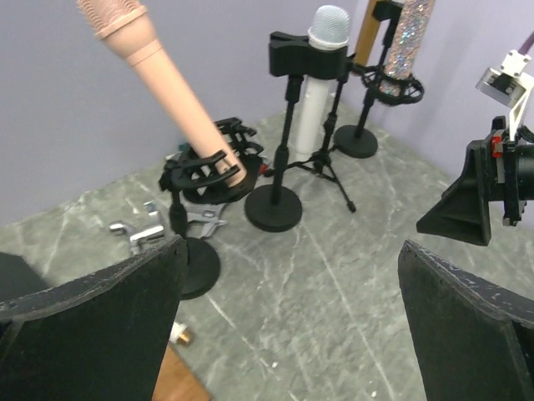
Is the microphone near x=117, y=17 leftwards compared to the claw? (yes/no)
yes

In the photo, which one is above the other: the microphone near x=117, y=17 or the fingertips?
the microphone near x=117, y=17

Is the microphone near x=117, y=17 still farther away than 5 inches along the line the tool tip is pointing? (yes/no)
yes

